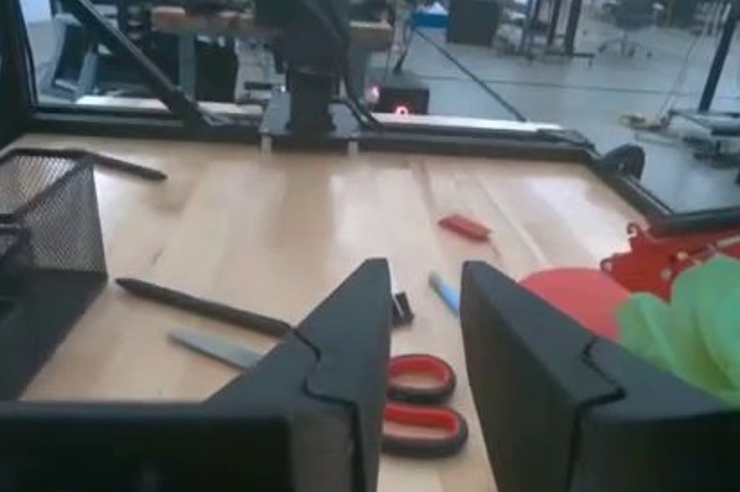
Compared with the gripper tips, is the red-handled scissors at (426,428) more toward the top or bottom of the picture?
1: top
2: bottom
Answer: 2
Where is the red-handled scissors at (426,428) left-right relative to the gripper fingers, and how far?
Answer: right: 0.019 metres
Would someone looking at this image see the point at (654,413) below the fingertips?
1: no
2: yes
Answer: 2
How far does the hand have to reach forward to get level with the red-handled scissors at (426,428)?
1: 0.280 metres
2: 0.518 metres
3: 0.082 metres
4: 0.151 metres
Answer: 4
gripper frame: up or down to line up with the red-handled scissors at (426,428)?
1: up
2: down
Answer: 2
